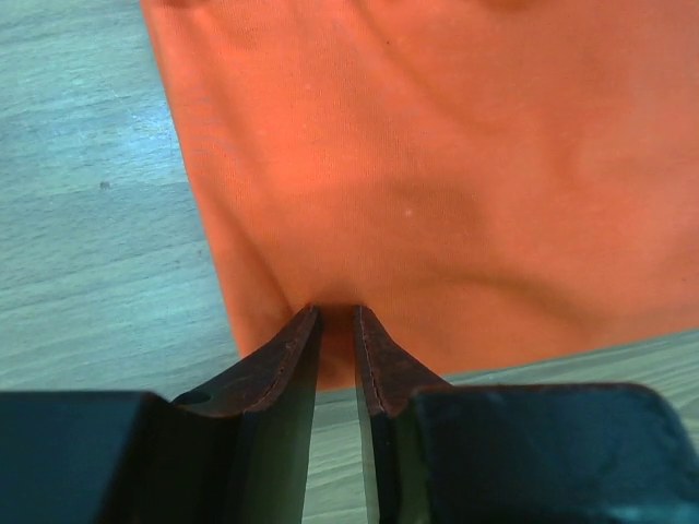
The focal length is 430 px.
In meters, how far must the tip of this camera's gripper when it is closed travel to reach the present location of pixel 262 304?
0.025

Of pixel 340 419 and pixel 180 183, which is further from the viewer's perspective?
pixel 340 419

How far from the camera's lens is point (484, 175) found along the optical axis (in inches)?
5.49

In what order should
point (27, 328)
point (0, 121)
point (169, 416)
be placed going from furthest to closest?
point (27, 328), point (0, 121), point (169, 416)

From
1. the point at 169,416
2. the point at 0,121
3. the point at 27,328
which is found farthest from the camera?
the point at 27,328

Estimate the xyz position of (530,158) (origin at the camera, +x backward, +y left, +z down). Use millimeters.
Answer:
(-140, -59, -36)

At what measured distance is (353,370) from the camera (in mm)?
159

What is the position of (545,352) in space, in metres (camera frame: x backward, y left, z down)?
(-0.164, -0.074, 0.032)

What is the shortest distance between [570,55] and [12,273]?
19.0 centimetres

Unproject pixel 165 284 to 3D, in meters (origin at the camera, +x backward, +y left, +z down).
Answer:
(-0.144, 0.063, 0.005)

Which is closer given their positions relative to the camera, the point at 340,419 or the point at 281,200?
the point at 281,200

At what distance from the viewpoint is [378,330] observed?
118 mm

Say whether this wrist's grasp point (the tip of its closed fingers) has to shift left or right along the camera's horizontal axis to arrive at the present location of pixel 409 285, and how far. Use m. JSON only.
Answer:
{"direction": "right", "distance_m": 0.025}

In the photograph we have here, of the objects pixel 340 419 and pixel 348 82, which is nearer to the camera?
pixel 348 82

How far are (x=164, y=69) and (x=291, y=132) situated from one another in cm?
3.8

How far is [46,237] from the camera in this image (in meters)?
0.134

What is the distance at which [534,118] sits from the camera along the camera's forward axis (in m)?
0.137

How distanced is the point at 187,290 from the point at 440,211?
0.294 feet

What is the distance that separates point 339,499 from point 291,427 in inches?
4.76

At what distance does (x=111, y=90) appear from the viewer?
123 mm

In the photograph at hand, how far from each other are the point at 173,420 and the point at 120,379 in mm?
136

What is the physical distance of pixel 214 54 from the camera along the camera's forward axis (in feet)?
0.388

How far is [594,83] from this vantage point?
135 millimetres

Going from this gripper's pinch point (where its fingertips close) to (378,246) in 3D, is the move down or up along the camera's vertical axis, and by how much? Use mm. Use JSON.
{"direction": "up", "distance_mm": 24}

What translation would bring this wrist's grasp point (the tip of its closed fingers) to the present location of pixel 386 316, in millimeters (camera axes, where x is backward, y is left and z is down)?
(-1, -18, 1)

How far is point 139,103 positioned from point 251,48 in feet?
0.122

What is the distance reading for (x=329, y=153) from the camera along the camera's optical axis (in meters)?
0.132
